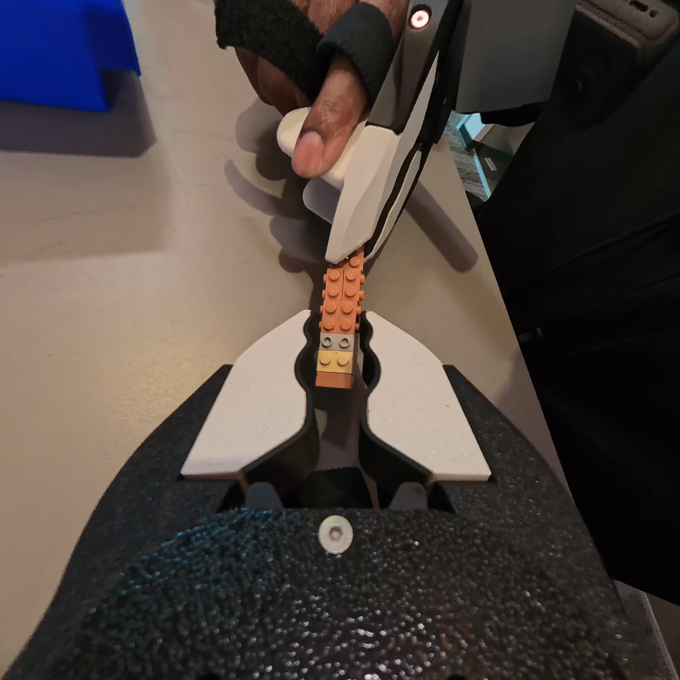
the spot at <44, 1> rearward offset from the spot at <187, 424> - 41 millimetres
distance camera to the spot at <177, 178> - 166 millimetres
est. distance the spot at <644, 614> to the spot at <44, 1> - 2051 millimetres
